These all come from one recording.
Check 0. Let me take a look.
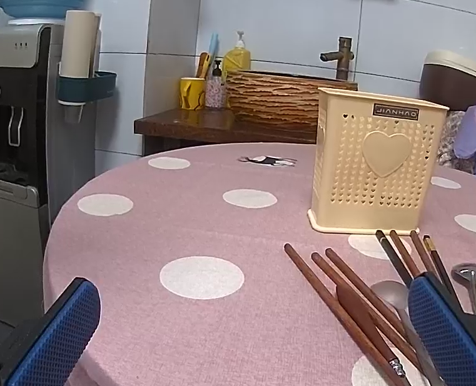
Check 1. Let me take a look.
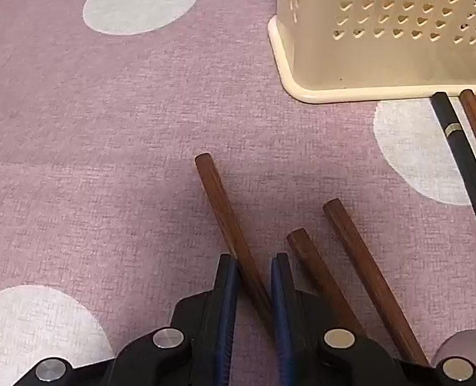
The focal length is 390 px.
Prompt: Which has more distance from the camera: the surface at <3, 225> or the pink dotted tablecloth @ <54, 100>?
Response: The pink dotted tablecloth @ <54, 100> is further.

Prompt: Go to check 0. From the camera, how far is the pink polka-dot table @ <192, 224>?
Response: Depth: 419 millimetres.

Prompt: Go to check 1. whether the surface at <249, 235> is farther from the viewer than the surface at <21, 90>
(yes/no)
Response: no

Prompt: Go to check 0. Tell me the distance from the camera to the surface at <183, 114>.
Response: The camera is 1169 millimetres from the surface at <183, 114>.

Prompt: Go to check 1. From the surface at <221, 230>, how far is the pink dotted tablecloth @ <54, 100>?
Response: Around 105 millimetres, point to point.

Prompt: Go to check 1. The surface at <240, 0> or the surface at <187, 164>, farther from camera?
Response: The surface at <240, 0>, it's more distant.

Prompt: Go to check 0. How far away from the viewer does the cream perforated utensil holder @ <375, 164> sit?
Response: It's 390 millimetres away.

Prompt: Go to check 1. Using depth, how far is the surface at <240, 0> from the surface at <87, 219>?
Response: Roughly 147 millimetres.

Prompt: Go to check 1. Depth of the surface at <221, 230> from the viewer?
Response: 138 millimetres.

